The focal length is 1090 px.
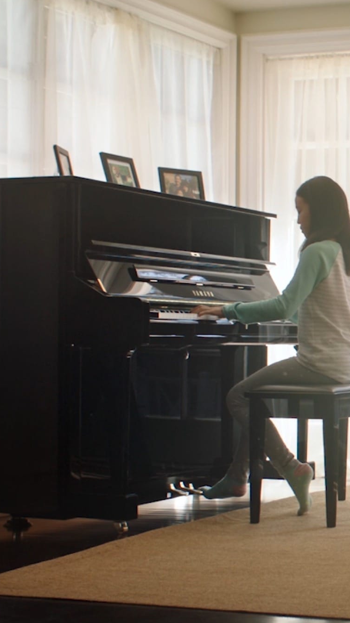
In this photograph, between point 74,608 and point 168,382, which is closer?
point 74,608

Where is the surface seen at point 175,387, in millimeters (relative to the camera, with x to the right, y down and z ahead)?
(0, 305, 4371)

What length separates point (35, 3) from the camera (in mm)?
4570

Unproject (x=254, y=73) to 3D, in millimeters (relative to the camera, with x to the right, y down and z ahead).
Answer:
(436, -1302, 5993)

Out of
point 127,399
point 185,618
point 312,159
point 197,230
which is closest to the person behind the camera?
point 185,618

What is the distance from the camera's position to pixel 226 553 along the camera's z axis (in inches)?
133

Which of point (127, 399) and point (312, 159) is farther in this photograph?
point (312, 159)

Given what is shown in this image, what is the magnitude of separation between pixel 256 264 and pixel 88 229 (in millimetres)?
1099

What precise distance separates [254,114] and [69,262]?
2534mm

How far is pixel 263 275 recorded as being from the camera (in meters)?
4.80

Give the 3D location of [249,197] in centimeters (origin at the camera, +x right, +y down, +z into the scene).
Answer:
(41, -62, 600)

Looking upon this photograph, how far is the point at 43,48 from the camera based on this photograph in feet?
15.1

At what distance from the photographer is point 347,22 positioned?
19.1 ft

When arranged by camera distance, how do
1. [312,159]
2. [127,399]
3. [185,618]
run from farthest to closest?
1. [312,159]
2. [127,399]
3. [185,618]

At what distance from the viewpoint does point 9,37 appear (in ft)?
14.6

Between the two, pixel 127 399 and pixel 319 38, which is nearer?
pixel 127 399

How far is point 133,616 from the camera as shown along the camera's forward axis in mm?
2631

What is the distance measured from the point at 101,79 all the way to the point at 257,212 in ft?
3.10

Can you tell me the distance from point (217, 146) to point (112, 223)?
6.53 ft

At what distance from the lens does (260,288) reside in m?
4.67

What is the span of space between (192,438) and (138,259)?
33.9 inches

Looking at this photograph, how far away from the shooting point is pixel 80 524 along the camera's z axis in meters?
4.11

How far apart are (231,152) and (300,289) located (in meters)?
2.22
